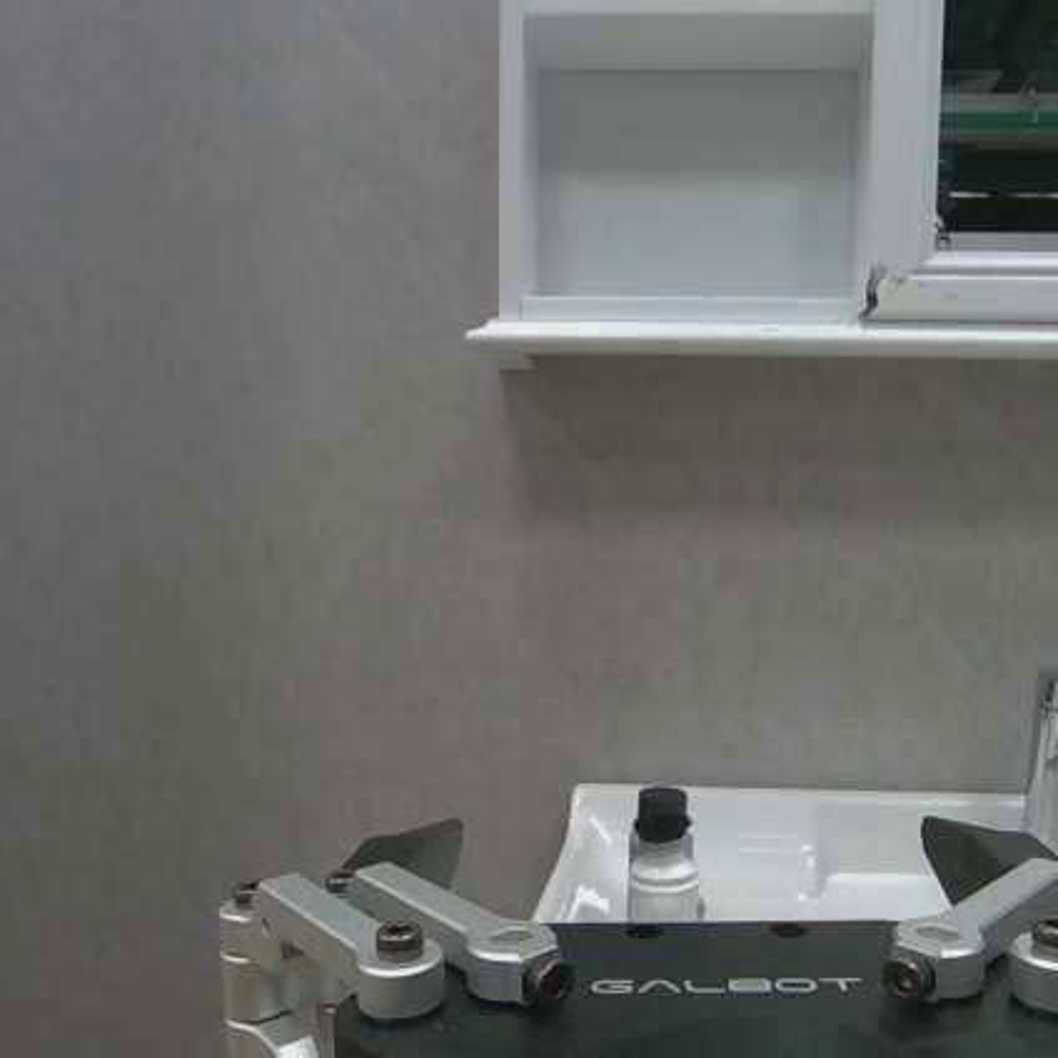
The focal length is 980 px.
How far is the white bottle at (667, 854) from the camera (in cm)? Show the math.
Physical span ≈ 3.4 cm
Edges: (630, 854), (692, 854)
Apparent span = 692 - 630 = 62 px
Distance from the camera = focal length * physical span / apparent span = 980 * 3.4 / 62 = 53.7 cm
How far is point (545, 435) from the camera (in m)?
0.845
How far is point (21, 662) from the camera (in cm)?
89.2
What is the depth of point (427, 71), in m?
0.820
